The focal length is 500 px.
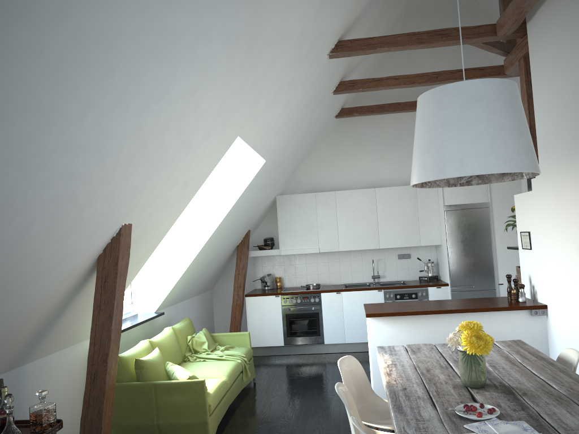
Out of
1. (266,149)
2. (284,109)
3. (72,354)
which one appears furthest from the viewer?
(266,149)

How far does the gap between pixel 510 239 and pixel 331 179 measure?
2.78m

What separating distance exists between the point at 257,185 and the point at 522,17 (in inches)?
129

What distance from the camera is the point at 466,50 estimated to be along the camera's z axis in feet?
25.8

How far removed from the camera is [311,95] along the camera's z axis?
5530 millimetres

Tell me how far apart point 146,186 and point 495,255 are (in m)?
5.36

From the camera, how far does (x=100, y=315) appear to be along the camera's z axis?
3310 mm

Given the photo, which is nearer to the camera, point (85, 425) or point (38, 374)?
point (85, 425)

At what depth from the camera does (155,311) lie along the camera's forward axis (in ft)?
18.8

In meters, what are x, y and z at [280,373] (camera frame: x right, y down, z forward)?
(-0.12, 1.98, 6.33)

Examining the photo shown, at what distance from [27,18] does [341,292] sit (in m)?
6.07

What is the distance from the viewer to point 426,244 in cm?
737

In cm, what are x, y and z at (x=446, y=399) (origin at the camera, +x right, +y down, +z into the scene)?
(83, 97, 266)

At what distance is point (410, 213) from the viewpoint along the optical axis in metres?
7.42

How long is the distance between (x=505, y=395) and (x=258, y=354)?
5.08 meters

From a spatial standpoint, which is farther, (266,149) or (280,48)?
(266,149)

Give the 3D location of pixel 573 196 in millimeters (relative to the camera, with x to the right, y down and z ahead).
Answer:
(2254, -164, 3977)

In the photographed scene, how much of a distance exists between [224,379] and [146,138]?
2.74 metres

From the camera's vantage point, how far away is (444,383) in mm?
2938

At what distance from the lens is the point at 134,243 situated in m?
3.75

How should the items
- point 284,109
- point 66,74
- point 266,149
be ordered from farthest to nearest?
1. point 266,149
2. point 284,109
3. point 66,74

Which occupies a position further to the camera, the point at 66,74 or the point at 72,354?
the point at 72,354

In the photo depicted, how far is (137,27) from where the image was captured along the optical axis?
2125 mm
